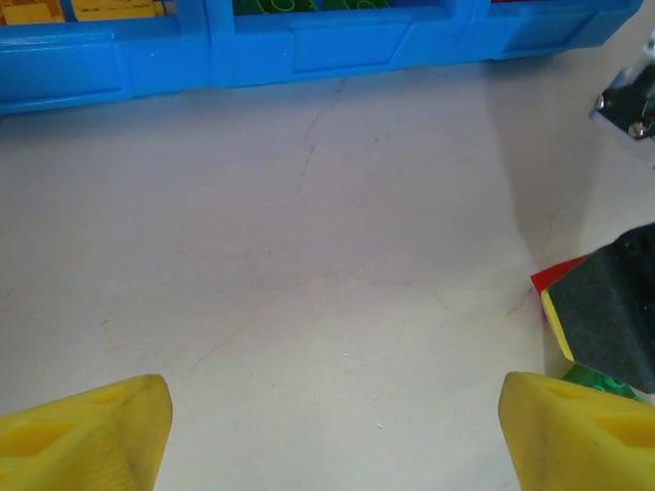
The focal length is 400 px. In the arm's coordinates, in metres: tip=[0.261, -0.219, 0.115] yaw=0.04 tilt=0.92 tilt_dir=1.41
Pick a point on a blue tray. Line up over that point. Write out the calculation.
Blue tray: at (219, 43)
Spot straight below the gripper: (278, 415)
Error right in the picture ≈ -0.044 m
Error up in the picture ≈ 0.160 m
Picture right, in the arm's axes = (cos(yaw), sin(yaw)) = (cos(0.04), sin(0.04)) = (0.999, 0.040)
Picture up, in the arm's axes = (-sin(yaw), cos(yaw)) = (-0.040, 0.999)
Move = error right * picture right + error up * picture up = -0.044 * (0.999, 0.040) + 0.160 * (-0.040, 0.999) = (-0.050, 0.158) m
New position = tip + move = (0.261, -0.219) + (-0.050, 0.158) = (0.211, -0.061) m
Distance to move = sqrt((-0.050)^2 + 0.158^2) = 0.166 m
Already lined up (within 0.02 m)? 0.166 >= 0.02, so no
